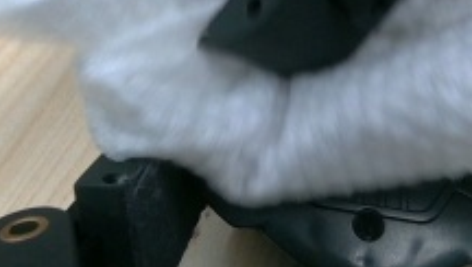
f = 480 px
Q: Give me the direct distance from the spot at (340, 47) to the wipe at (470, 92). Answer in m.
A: 0.020
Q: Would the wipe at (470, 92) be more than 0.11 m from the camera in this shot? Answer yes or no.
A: no
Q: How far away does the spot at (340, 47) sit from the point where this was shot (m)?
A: 0.066
